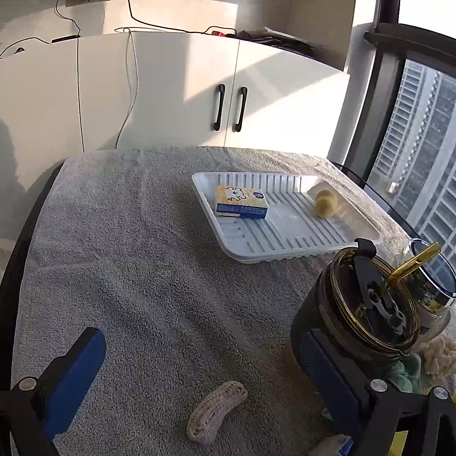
Question: Calculate the distance from the yellow tissue pack at 234,201 to the grey towel at 126,256.
(A) 164 mm
(B) 276 mm
Answer: A

Question: From the camera's point of view, which is nearer: the yellow tissue pack at 234,201 or the grey towel at 126,256?
(A) the grey towel
(B) the yellow tissue pack
Answer: A

Question: length the yellow tissue pack at 234,201 please
(A) 121 mm
(B) 76 mm
Answer: B

